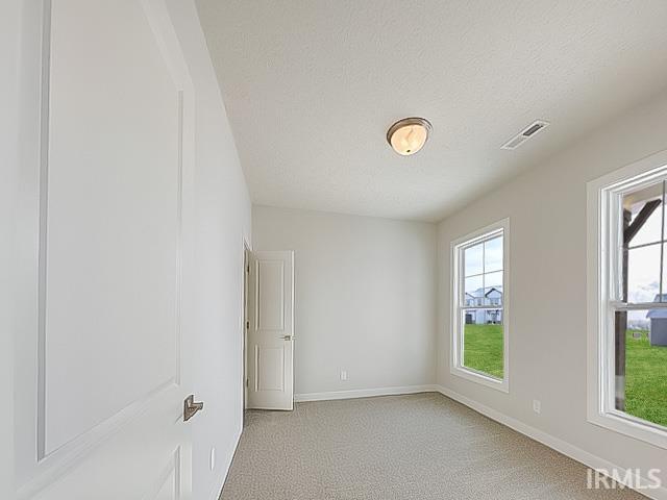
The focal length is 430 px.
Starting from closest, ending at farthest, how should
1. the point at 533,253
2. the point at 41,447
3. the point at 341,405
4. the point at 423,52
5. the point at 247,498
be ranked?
the point at 41,447, the point at 423,52, the point at 247,498, the point at 533,253, the point at 341,405

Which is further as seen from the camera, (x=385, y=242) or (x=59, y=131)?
(x=385, y=242)

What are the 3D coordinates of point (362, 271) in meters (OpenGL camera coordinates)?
(0.40, -0.30, -5.97)

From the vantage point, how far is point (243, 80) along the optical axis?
8.60 feet

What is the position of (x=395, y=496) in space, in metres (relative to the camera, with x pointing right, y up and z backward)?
(0.41, -1.62, -2.83)

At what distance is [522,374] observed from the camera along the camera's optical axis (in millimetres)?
4125

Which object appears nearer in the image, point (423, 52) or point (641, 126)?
point (423, 52)

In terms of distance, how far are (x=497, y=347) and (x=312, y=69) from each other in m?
3.68

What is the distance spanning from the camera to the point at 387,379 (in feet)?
19.5

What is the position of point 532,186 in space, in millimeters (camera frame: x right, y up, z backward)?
(1882, 598, -4082)

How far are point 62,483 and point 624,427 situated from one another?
346 cm

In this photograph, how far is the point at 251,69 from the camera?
2496 mm

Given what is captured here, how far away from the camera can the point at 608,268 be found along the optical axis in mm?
3229

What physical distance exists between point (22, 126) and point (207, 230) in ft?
6.21

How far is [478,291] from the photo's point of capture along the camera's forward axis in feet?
17.3

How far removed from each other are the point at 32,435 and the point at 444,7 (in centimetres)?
219

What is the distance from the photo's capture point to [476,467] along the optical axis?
3.30 metres

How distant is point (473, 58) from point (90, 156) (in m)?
2.25

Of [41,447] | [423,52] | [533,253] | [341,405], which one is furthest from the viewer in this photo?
[341,405]

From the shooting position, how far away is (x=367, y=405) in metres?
5.27

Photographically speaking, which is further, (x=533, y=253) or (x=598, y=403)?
(x=533, y=253)

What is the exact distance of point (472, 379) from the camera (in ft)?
16.7

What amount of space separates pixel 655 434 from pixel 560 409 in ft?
2.89
